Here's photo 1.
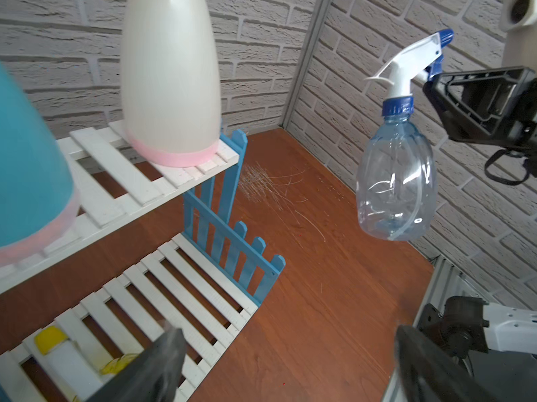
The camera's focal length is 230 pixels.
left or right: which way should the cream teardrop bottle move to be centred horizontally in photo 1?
Right.
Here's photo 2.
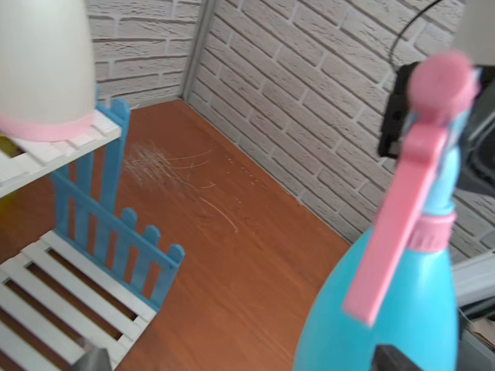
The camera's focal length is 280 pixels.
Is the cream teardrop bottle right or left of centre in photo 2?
Left.
